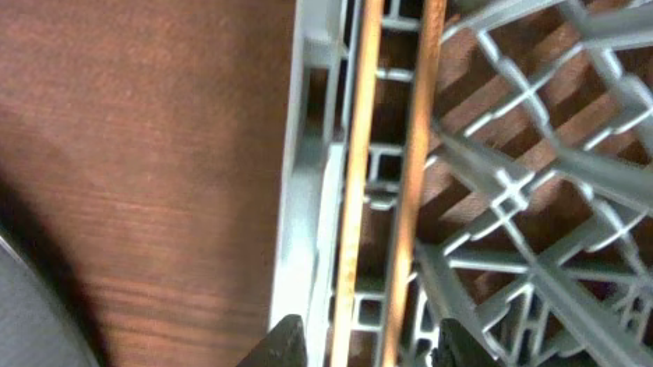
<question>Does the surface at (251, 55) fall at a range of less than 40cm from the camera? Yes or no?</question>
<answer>yes</answer>
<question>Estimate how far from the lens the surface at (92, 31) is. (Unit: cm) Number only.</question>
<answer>20.4</answer>
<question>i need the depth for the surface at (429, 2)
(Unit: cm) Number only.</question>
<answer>17.2</answer>
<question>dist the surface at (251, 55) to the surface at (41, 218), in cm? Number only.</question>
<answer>12.7</answer>
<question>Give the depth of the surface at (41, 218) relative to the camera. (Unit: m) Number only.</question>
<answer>0.225</answer>
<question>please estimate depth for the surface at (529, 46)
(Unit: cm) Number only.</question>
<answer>18.7</answer>
